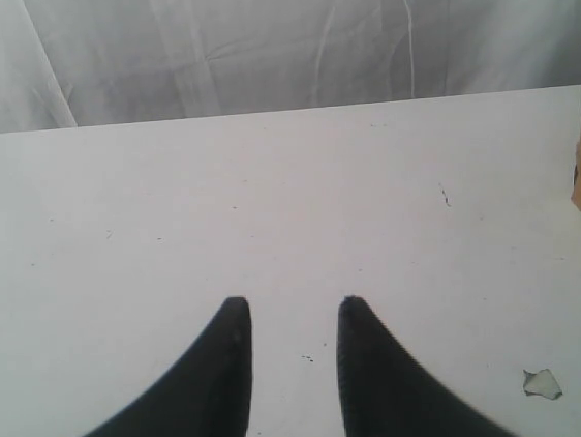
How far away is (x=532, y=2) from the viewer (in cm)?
70.0

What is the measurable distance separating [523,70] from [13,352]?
0.73 metres

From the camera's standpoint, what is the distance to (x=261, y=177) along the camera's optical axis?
1.884 ft

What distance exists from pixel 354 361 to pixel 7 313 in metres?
0.41

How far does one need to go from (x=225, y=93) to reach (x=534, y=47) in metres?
0.46

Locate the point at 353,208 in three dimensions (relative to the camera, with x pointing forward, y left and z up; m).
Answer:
(0.495, -0.061, 0.010)

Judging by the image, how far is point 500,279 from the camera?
39.0cm

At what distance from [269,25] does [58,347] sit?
1.782 ft

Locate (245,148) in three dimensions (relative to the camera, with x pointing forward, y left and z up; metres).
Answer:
(0.645, 0.057, 0.089)

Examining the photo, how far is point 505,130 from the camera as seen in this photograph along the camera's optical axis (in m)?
0.59

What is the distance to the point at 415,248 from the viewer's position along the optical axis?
433 mm

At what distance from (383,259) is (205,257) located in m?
0.16

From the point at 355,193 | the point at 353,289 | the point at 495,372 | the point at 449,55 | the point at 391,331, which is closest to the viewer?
the point at 495,372

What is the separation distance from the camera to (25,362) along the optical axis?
37.0cm

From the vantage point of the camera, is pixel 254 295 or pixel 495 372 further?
pixel 254 295

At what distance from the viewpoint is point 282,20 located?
739mm

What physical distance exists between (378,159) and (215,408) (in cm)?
52.0

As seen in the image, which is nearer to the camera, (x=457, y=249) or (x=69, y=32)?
(x=457, y=249)

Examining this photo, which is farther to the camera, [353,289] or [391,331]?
[353,289]

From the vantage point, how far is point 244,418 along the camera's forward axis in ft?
0.35

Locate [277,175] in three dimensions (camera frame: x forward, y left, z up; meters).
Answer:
(0.572, 0.015, 0.048)

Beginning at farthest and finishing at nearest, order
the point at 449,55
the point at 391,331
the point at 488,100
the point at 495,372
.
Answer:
the point at 449,55 > the point at 488,100 > the point at 391,331 > the point at 495,372

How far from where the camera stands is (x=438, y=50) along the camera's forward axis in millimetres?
754
